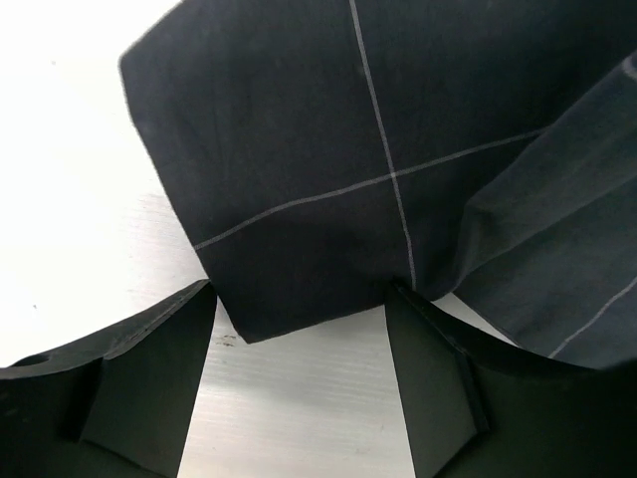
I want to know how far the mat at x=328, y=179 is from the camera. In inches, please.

5.1

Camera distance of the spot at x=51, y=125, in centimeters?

13.6

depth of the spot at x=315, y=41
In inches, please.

4.6

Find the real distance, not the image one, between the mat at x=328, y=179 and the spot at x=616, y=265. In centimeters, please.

10.8

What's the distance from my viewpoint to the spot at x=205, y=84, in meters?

0.121

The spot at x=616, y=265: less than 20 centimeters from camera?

yes

